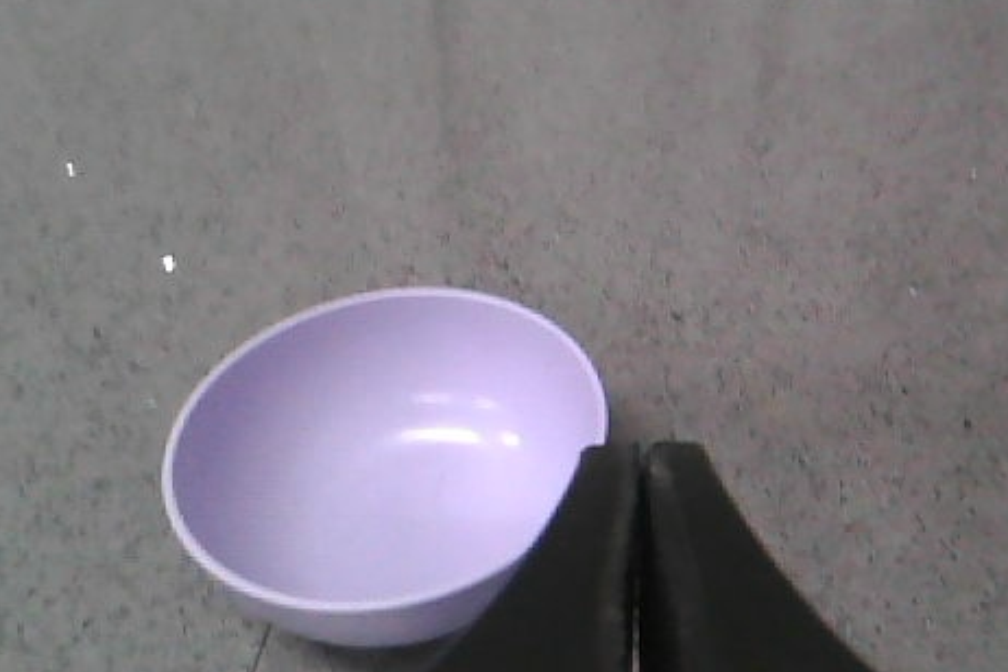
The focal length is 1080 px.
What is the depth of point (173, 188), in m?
0.549
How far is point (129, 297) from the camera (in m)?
0.479
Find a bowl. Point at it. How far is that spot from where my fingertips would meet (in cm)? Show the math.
Where the fingertips would meet: at (642, 523), depth ≈ 12.0 cm
Bowl: at (372, 461), depth ≈ 38.0 cm
Ahead = object depth - fingertip depth = 38.0 - 12.0 = 26.0 cm
Right of the fingertips ≈ -9.5 cm
Down from the fingertips ≈ 4.3 cm
Straight-line distance = √(ahead² + right² + down²) = √(26.0² + (-9.5)² + 4.3²) = 28.0 cm
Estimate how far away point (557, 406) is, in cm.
37.1
